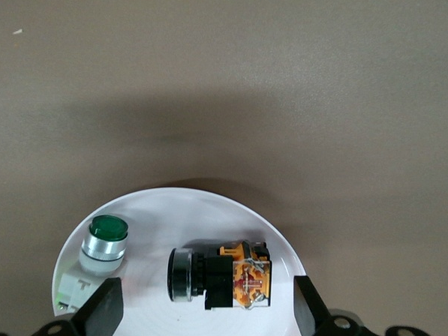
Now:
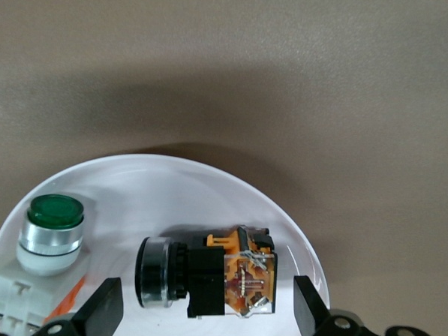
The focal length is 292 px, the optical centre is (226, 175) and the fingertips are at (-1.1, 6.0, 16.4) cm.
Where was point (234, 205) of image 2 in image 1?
[239, 225]
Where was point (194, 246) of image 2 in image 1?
[210, 255]
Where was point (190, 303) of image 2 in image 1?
[207, 298]
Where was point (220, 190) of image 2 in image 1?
[229, 213]
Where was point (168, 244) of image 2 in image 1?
[191, 253]
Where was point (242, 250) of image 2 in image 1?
[245, 258]
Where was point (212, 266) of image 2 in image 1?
[224, 270]
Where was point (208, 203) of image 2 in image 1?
[220, 223]
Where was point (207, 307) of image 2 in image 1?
[220, 301]
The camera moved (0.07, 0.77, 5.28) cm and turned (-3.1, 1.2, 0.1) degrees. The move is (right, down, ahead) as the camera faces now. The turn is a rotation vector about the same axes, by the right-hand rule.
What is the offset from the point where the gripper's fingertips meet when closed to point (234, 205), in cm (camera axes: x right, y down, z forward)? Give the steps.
In image 1: (239, 225)
Lens distortion: small
With the camera's turn undone = (239, 225) rotated by (3.1, -1.2, -0.1) degrees = (233, 209)
Parallax in y = 209 - 205 = 4 px, too small to triangulate
Depth ≈ 15.3 cm
Right of the camera = (x - centre x) × depth / focal length = (234 - 226) × 15.3 / 292 = 0.4 cm
Down from the camera = (y - centre y) × depth / focal length = (205 - 175) × 15.3 / 292 = 1.6 cm
Offset = (right, down, depth) - fingertips = (0.4, 1.6, 15.3) - (-1.1, 6.0, 16.4) = (1.5, -4.4, -1.1) cm
Would closing now pinch that exact spot? no
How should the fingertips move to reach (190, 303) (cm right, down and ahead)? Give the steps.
In image 1: (207, 298)
Lens distortion: small
With the camera's turn undone = (207, 298) rotated by (3.1, -1.2, -0.1) degrees = (202, 280)
Parallax in y = 280 - 303 = -23 px
Pixels from centre = 280 - 175 = 105 px
Depth = (focal length × move down - pixels from centre × move ahead) / parallax = (292 × 0.77 - 105 × 5.28) / (-23) = (224.84 - 554.4) / (-23) = -329.56 / (-23) = 14.3 cm
Right of the camera = (x - centre x) × depth / focal length = (190 - 226) × 14.3 / 292 = -1.8 cm
Down from the camera = (y - centre y) × depth / focal length = (303 - 175) × 14.3 / 292 = 6.3 cm
Offset = (right, down, depth) - fingertips = (-1.8, 6.3, 14.3) - (-1.1, 6.0, 16.4) = (-0.7, 0.3, -2.1) cm
Would closing now pinch that exact spot? yes
